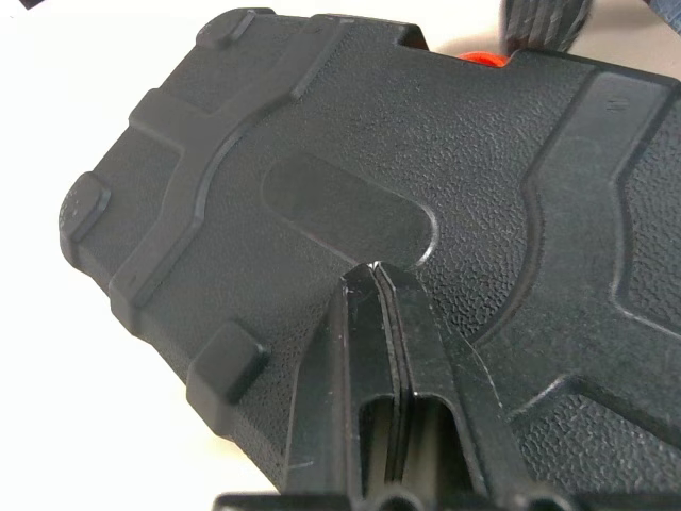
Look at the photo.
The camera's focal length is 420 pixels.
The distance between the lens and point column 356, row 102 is 136 millimetres.
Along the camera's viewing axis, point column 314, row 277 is 117 millimetres out.
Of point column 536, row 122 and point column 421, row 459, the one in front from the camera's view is point column 421, row 459.
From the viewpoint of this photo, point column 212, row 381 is 115 millimetres away.
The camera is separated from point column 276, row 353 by 113 millimetres.
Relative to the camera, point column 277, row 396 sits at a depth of 108 millimetres.
